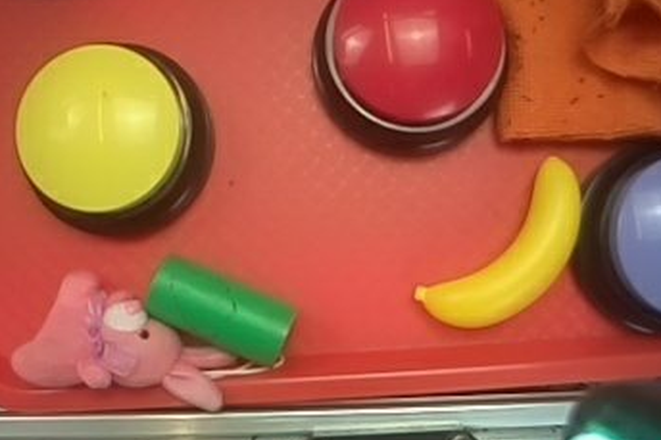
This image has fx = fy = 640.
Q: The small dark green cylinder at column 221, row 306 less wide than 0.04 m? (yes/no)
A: Yes
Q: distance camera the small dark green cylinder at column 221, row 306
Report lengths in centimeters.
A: 25.5 cm
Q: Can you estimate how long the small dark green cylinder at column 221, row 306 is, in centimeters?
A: 6.0 cm
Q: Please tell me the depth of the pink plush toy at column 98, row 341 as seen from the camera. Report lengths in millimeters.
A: 258 mm
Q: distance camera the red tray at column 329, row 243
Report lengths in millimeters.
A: 283 mm
